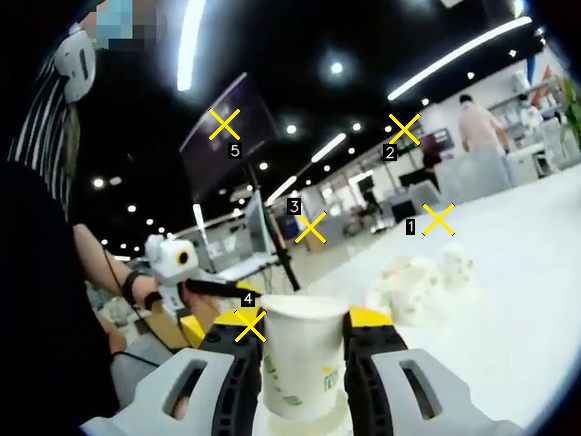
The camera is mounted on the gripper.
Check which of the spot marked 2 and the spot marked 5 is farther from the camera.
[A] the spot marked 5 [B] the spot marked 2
[B]
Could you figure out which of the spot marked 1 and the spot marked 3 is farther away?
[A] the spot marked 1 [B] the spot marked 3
[B]
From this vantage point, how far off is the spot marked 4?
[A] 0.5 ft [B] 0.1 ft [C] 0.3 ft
[C]
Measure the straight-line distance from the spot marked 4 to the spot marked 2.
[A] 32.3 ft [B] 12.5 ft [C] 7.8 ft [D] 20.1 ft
[D]
